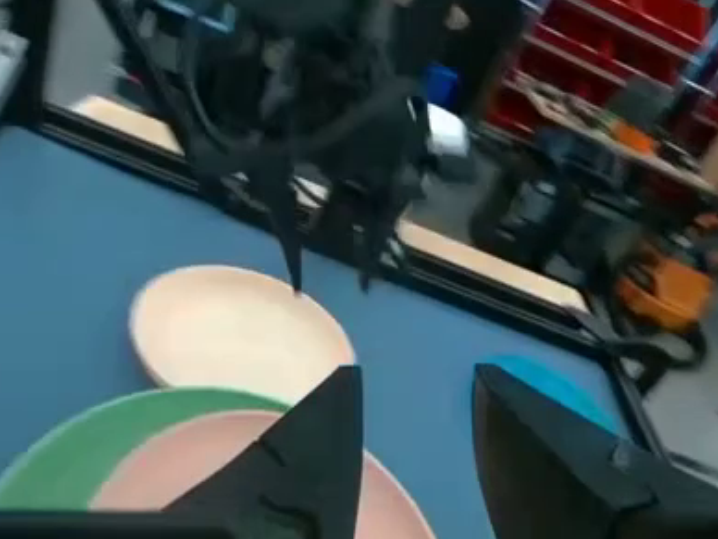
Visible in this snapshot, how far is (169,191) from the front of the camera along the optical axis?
657 millimetres

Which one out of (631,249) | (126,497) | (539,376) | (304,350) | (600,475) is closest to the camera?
(600,475)

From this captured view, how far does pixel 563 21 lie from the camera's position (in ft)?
13.141

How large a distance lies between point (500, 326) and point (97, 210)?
0.452 meters

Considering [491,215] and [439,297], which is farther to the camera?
[491,215]

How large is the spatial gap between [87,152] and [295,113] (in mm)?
400

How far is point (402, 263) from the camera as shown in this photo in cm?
70.4

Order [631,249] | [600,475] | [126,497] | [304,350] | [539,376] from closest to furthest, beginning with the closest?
[600,475] < [126,497] < [304,350] < [539,376] < [631,249]

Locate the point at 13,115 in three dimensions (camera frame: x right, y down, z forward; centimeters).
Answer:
(-35.6, -15.8, 62.0)

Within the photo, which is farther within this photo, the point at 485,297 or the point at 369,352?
the point at 485,297

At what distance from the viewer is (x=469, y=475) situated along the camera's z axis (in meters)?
0.473

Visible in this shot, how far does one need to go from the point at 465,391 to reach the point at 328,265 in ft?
0.668

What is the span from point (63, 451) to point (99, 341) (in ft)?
0.450

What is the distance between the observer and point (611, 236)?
3115 millimetres

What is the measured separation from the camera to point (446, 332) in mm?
643

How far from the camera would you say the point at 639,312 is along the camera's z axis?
304.6cm

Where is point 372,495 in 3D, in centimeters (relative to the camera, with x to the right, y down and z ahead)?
(0.8, 13.6, 35.8)

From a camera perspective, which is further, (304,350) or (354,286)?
(354,286)

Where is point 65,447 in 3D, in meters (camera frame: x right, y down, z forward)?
(-0.154, 0.093, 0.311)

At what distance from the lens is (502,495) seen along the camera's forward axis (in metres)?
0.088

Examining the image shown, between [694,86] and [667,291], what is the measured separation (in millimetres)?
1842

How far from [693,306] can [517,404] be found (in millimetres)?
3392

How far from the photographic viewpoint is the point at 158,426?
1.169ft
